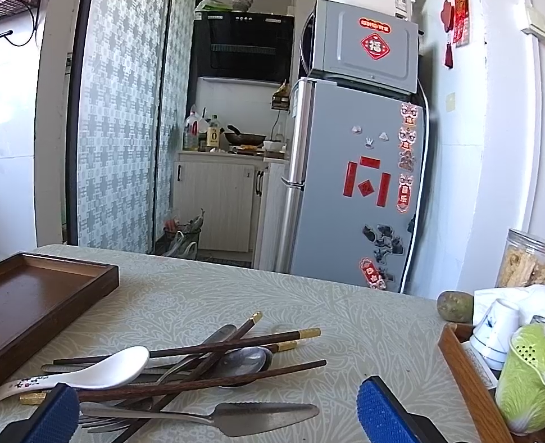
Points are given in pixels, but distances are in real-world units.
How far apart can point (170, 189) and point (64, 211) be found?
1.305 m

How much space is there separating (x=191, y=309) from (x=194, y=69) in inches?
102.03

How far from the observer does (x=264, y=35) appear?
2.349 meters

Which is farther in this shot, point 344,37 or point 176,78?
point 176,78

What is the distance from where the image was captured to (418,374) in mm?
308

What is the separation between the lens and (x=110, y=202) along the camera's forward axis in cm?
132.8

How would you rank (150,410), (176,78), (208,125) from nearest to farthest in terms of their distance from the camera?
(150,410)
(176,78)
(208,125)

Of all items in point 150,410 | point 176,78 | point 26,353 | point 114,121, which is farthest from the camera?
point 176,78

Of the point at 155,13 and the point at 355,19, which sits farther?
the point at 155,13

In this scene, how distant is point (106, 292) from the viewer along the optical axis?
39.0cm

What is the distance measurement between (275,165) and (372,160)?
1.642 ft

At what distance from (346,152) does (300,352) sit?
0.737m

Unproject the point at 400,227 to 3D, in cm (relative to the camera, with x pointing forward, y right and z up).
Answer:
(100.2, 38.9, -0.6)

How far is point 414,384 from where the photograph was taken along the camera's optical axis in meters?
0.288

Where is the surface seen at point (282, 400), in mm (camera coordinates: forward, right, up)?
(249, 12, -141)

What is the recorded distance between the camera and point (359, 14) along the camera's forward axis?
87.5 centimetres

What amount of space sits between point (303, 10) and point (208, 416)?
98.23 inches

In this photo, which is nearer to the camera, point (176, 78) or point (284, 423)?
point (284, 423)

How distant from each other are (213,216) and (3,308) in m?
2.039

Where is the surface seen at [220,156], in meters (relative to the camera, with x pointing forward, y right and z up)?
(2.260, -0.334, 0.441)

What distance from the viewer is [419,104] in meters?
0.953

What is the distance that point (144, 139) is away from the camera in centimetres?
165.4

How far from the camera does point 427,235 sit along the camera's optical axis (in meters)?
0.992
